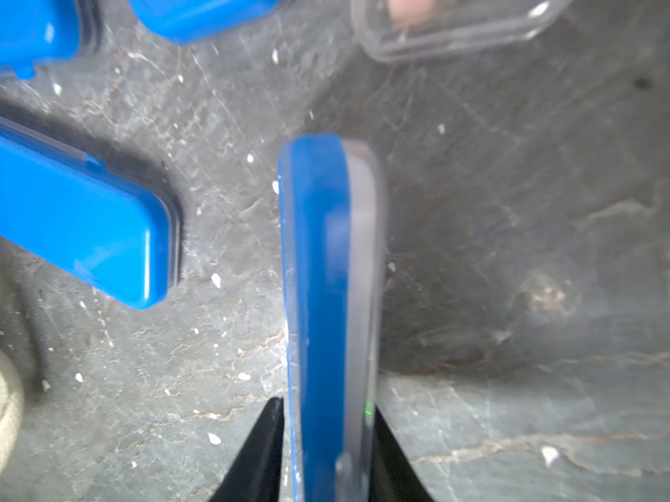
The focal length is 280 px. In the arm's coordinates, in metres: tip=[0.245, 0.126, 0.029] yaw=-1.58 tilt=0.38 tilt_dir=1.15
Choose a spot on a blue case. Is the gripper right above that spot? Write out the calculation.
Blue case: pixel (44, 194)
Spot straight below the gripper: (346, 370)
Gap right in the picture ≈ -0.127 m
Gap up in the picture ≈ 0.062 m
Picture right, in the arm's axes = (cos(yaw), sin(yaw)) = (cos(-1.58), sin(-1.58)) = (-0.009, -1.000)
Picture up, in the arm's axes = (-sin(yaw), cos(yaw)) = (1.000, -0.009)
Move = gap right × picture right + gap up × picture up = -0.127 × (-0.009, -1.000) + 0.062 × (1.000, -0.009) = (0.063, 0.126) m
New position = tip + move = (0.245, 0.126) + (0.063, 0.126) = (0.308, 0.252) m
Length of the move = √(0.063² + 0.126²) = 0.141 m
Lined up (within 0.02 m)? 0.141 ≥ 0.02, so no
